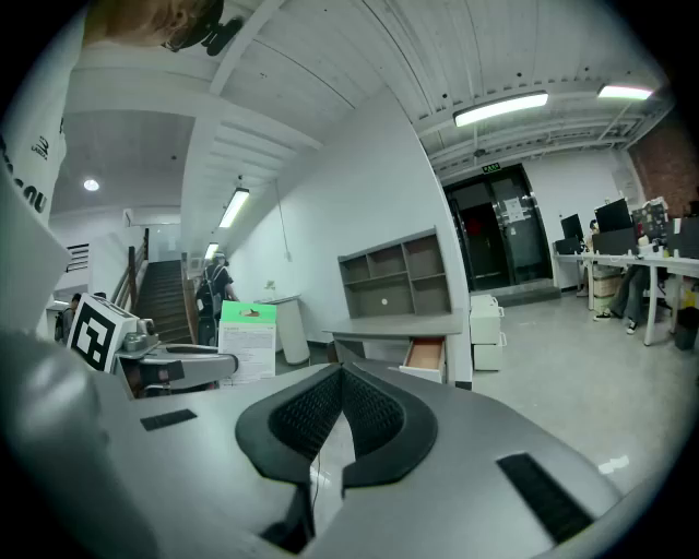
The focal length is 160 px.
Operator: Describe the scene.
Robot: A wide-angle view shows an indoor office or workshop with white walls and a white ceiling, with dark gripper jaws in the foreground. A grey desk with a shelf hutch stands against the wall in the middle, with a staircase to the left. Dark glass doors and workstations with monitors are on the right.
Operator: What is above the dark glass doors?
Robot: A green exit sign
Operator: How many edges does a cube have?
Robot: A cube has 12 edges.
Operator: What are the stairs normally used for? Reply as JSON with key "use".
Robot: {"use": "walking up or down between floors"}
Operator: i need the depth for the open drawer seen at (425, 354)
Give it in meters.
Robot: 0.9 m
